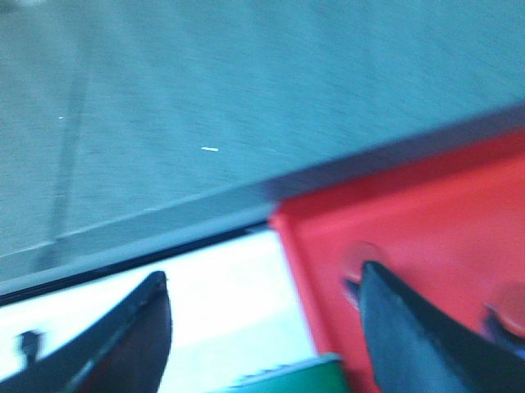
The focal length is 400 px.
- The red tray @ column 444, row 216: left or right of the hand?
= right
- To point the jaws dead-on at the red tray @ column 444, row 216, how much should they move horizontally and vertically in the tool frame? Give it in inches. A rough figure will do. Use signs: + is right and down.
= [7, 4]
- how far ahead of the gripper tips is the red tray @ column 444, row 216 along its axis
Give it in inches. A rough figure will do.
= 11
